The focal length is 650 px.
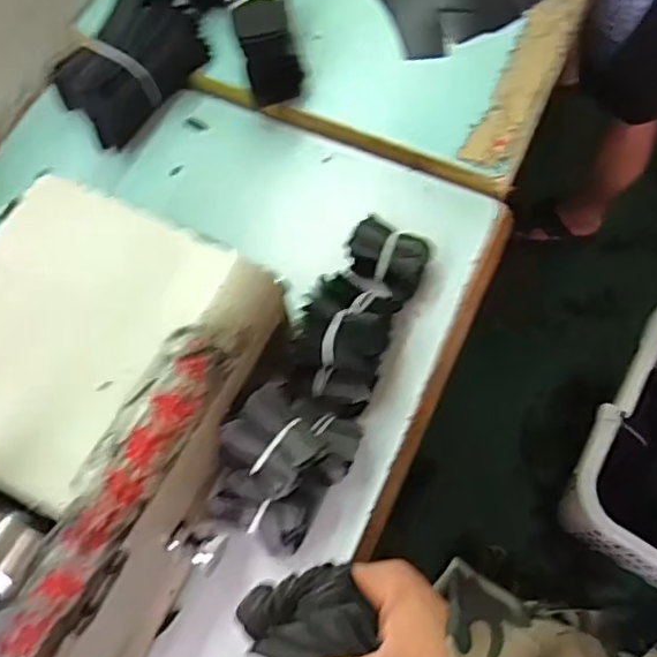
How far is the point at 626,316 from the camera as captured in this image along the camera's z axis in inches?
57.19

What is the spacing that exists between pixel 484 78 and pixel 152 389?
1.609ft

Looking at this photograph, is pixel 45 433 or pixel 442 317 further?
pixel 442 317

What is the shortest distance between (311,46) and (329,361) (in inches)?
15.82

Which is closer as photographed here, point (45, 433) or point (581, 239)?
point (45, 433)

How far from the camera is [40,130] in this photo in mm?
732

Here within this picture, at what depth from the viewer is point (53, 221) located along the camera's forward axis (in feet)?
1.738

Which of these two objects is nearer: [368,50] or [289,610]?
[289,610]

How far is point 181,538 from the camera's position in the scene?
0.516 m

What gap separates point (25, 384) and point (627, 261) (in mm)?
1296

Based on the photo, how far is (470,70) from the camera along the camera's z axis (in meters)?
0.710

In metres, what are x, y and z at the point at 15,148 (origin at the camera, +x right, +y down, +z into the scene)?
(-0.341, -0.197, 0.728)

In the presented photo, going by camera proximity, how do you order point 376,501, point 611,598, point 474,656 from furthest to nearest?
point 611,598 > point 376,501 > point 474,656

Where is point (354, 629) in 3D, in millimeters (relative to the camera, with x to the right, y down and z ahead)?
(13, 145, 317)

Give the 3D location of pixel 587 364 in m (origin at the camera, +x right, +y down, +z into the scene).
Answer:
(0.605, 0.085, 1.509)

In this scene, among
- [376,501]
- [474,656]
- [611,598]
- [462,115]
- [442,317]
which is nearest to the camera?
[474,656]

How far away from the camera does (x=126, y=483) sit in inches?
17.57

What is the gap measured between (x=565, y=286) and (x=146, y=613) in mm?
1225

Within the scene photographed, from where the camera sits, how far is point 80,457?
45.5 cm

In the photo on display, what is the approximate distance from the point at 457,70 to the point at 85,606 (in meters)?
0.618

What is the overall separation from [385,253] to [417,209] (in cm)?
9.3

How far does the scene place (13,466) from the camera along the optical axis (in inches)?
17.86

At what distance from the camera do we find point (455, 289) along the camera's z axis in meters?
0.635
